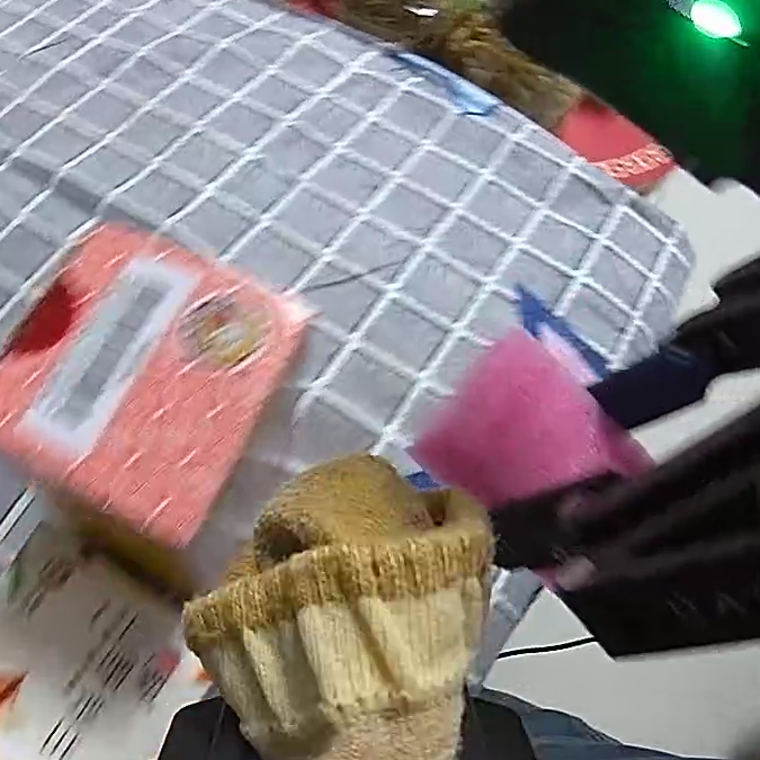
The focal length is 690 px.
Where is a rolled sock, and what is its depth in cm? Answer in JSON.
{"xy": [349, 697], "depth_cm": 7.7}
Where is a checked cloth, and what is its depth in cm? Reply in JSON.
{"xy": [180, 124], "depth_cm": 39.3}
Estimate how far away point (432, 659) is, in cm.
8.2
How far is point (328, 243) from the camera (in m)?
0.376
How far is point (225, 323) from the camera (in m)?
0.186
